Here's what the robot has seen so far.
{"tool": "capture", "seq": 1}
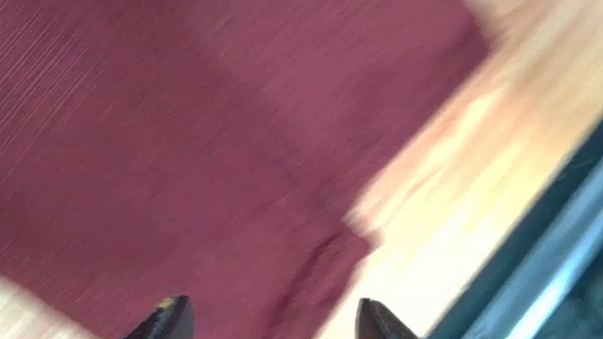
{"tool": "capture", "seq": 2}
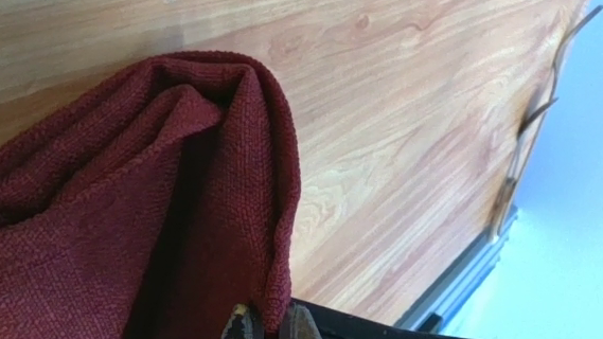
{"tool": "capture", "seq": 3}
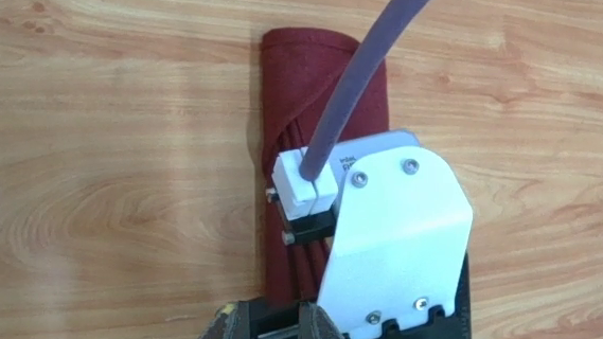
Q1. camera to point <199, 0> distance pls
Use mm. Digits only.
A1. 395

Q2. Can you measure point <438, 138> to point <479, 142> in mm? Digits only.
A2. 41

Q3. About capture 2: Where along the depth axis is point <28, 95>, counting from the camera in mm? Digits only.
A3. 144

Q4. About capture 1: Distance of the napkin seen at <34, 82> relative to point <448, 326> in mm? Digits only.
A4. 190

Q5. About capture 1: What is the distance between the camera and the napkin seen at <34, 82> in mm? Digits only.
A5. 188

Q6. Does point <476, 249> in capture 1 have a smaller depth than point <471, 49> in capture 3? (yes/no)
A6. Yes

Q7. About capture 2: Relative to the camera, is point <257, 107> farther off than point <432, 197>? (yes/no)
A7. No

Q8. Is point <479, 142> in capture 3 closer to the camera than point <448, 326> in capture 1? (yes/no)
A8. No

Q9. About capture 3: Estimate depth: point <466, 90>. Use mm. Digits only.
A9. 507

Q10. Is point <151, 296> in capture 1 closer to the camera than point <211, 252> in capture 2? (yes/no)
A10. No

